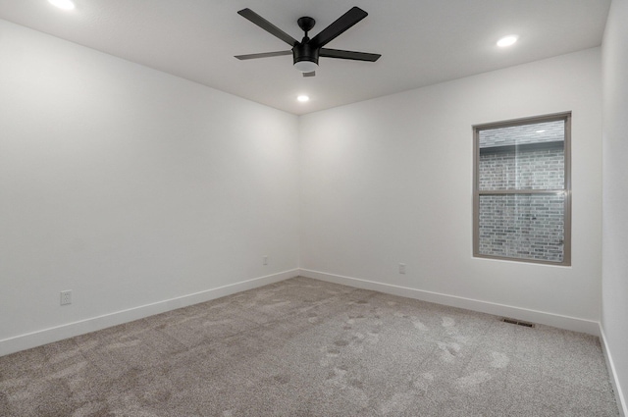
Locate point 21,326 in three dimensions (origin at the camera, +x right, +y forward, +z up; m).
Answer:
(-2.48, 2.66, -1.00)

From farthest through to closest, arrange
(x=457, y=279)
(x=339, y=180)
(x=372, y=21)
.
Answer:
(x=339, y=180)
(x=457, y=279)
(x=372, y=21)

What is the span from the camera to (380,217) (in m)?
4.45

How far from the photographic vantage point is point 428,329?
311cm

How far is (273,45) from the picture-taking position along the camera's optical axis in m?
2.99

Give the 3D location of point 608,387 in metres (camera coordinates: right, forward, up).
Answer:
(2.00, 2.13, -1.21)

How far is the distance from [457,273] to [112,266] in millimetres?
3829

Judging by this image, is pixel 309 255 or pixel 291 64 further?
pixel 309 255

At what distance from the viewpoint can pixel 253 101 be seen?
15.2 ft

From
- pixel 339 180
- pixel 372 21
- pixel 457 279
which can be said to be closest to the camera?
pixel 372 21

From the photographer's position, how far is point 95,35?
280cm

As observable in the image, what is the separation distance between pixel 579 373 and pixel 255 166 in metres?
4.12

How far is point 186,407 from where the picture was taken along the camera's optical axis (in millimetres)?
1922

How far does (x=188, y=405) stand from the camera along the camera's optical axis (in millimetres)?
1939

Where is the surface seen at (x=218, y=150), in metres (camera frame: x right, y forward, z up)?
(-1.27, 4.17, 0.77)

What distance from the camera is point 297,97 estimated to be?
175 inches

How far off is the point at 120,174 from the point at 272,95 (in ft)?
7.11

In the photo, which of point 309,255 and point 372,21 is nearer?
point 372,21

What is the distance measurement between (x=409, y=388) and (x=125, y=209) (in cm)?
311

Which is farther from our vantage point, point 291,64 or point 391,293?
point 391,293

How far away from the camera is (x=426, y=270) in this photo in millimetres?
4023

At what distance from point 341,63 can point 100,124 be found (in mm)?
2513

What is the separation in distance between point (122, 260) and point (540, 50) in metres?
4.66
